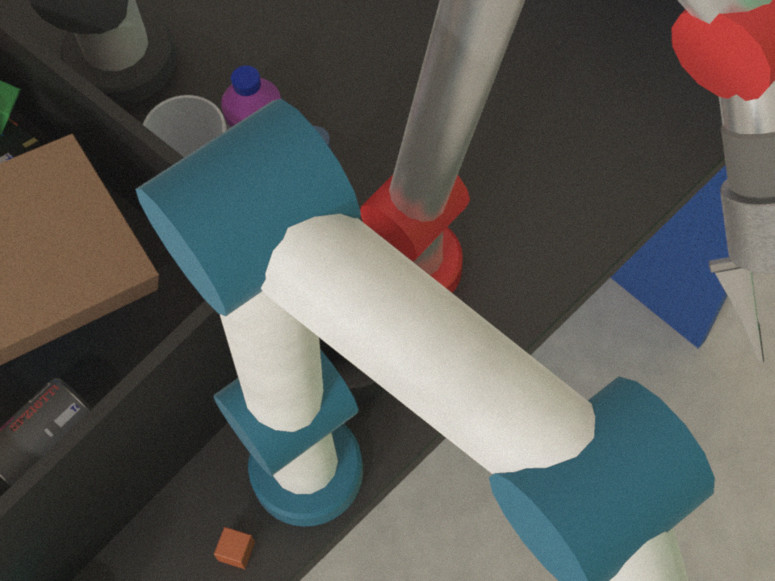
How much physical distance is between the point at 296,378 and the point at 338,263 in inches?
9.99

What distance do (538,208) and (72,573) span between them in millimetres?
624

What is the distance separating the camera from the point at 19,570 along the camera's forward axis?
1.079 metres

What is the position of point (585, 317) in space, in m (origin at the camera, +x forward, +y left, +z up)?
(2.232, -0.366, -0.050)

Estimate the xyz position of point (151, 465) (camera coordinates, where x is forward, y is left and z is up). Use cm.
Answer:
(116.6, 22.7, -16.8)

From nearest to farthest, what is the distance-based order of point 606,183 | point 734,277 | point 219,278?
point 219,278 < point 734,277 < point 606,183

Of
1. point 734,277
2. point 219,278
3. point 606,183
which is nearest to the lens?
point 219,278

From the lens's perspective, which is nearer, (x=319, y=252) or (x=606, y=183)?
(x=319, y=252)

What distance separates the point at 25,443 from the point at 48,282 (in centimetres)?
17.5

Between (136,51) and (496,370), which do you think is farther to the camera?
(136,51)

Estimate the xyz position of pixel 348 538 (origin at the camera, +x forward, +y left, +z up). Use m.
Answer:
(2.067, 0.067, -0.424)

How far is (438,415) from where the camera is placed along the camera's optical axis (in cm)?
66.2

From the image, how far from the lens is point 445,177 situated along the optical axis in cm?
107.0

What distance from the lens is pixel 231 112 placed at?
1293mm

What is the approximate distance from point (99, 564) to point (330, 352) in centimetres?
31.1

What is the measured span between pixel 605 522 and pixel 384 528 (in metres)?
1.465

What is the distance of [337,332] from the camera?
0.659 meters

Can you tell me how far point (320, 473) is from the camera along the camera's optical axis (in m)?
1.141

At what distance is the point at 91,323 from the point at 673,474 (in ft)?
2.656

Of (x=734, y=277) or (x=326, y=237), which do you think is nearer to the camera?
(x=326, y=237)

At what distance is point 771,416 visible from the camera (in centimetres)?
213.4

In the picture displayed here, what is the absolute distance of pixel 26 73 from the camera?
1275mm

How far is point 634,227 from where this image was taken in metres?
1.336
